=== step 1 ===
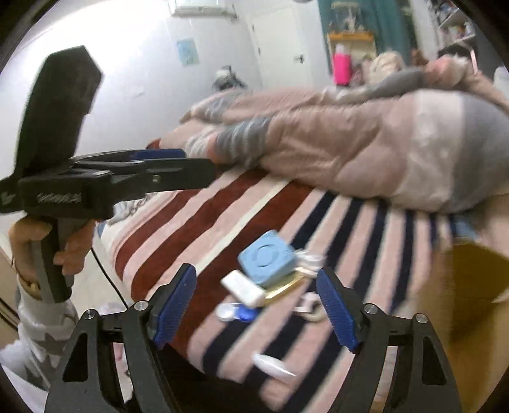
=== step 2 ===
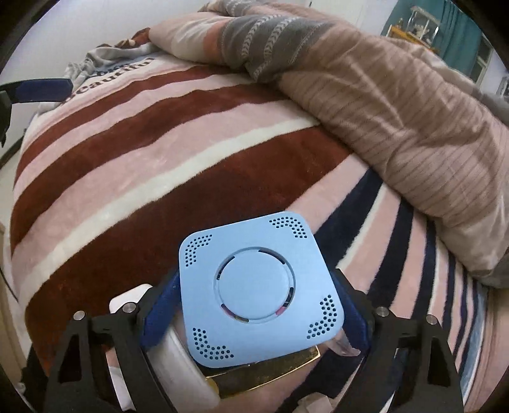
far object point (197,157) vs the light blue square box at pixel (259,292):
point (197,157)
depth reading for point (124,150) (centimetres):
16.6
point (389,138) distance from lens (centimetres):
20.7
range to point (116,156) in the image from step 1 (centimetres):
14.0
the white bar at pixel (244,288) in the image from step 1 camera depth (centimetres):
28.7
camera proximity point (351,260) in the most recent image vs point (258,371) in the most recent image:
point (258,371) in the most recent image
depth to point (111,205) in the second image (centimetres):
13.2
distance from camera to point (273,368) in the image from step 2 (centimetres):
9.0
